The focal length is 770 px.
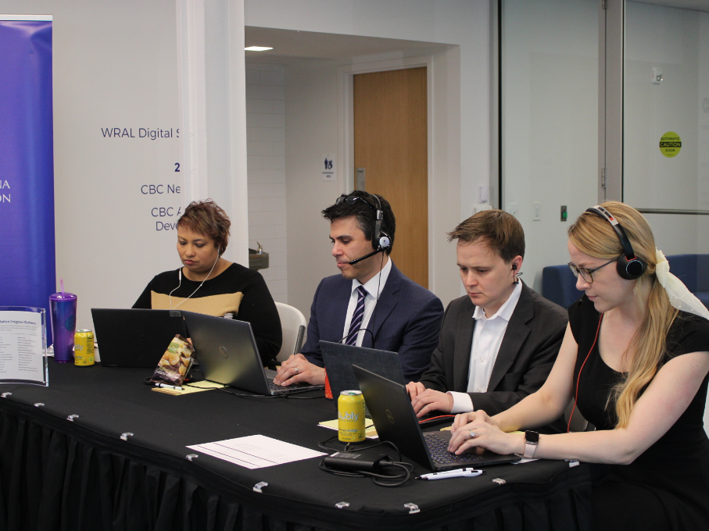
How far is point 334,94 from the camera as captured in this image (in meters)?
6.16

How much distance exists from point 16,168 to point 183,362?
1779 mm

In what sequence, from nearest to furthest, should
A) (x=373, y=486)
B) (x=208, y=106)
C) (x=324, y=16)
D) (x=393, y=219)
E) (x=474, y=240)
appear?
(x=373, y=486), (x=474, y=240), (x=393, y=219), (x=208, y=106), (x=324, y=16)

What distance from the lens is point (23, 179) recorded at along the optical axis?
12.0ft

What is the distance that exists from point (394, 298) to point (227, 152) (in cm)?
176

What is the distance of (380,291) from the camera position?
101 inches

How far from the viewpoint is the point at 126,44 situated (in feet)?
13.9

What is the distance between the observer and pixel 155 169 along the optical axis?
4.31m

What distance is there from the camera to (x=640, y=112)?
4271mm

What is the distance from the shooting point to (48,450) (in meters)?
2.20

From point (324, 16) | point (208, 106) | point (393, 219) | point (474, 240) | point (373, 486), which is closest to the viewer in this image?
point (373, 486)

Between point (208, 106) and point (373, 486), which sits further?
point (208, 106)

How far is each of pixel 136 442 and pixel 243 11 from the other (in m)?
2.86

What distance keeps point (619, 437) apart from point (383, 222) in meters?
1.17

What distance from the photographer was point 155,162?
170 inches

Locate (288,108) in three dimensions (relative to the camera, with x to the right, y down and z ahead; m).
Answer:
(-0.57, -1.35, 6.58)

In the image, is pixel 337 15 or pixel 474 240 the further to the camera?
pixel 337 15

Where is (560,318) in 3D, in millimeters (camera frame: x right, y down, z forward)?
(577, 150, 2151)

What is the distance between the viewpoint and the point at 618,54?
4348 mm

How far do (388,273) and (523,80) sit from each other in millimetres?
3150

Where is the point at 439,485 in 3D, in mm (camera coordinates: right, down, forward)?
(169, 436, 1520)

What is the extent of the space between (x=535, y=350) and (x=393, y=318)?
53 centimetres

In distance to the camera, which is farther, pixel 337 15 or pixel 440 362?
pixel 337 15
